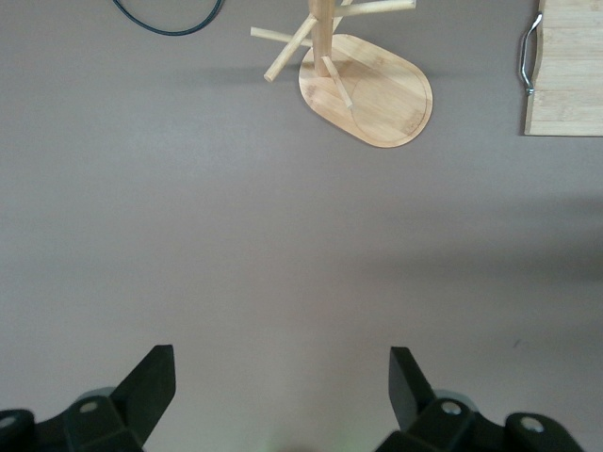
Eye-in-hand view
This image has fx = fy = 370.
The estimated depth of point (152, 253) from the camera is 64.0 centimeters.
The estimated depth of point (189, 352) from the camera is 66.7 centimeters.
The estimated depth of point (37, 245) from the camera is 64.7 centimeters.
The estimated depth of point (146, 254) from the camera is 64.1 centimeters.
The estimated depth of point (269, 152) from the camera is 60.3 centimeters.
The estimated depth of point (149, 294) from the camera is 65.2 centimeters.
